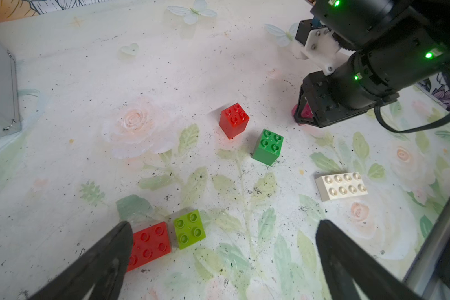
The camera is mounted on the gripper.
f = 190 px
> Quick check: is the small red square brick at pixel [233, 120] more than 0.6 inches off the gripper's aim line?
yep
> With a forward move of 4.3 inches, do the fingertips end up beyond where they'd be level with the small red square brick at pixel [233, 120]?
nope
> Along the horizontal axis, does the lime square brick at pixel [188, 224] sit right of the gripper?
nope
